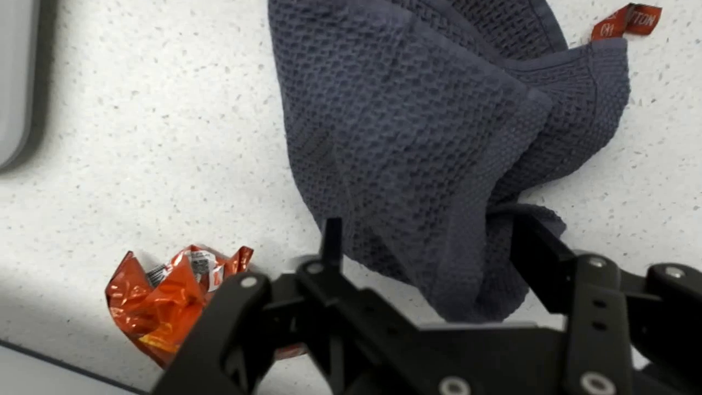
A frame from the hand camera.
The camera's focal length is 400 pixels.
Operator: quick q: the surface at (672, 65) under 10 centimeters from the cam? (yes/no)
Robot: No
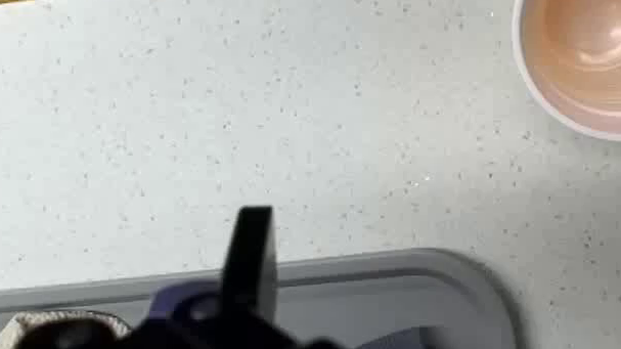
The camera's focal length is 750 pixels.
Operator: quick q: the surface at (203, 166) under 75 centimeters from the cam? (yes/no)
Robot: Yes
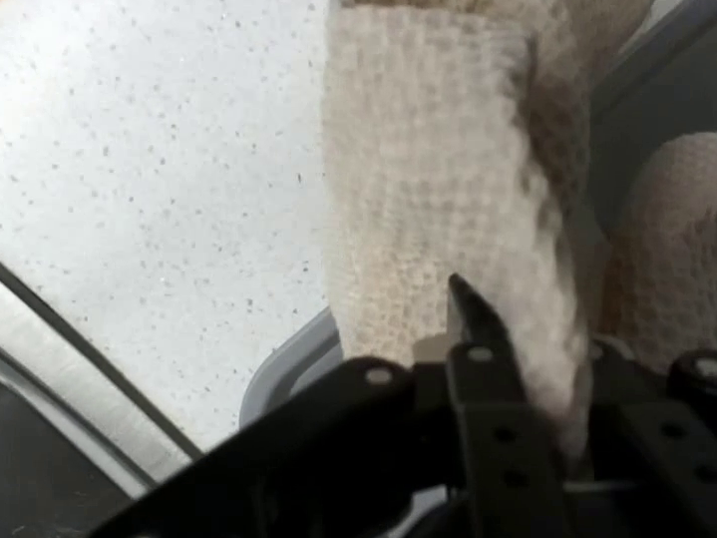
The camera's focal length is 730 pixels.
Operator: quick q: the surface at (17, 84) under 20 centimeters from the cam? (yes/no)
Robot: No
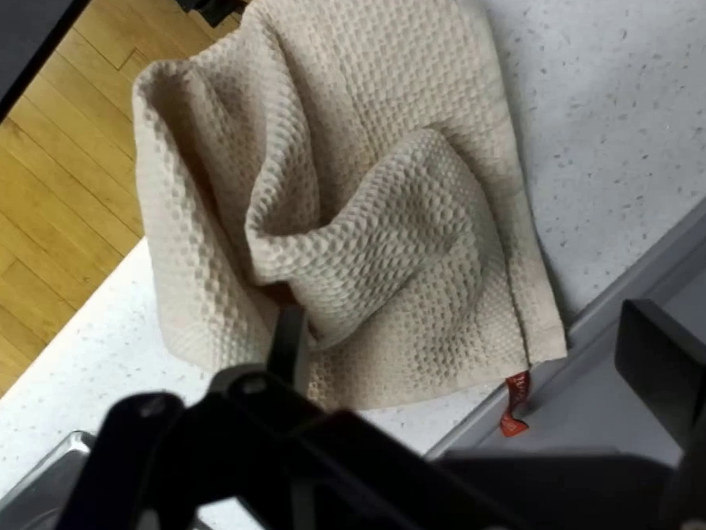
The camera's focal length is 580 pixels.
Operator: quick q: the surface at (482, 301) under 63 centimeters from the cam? (yes/no)
Robot: Yes
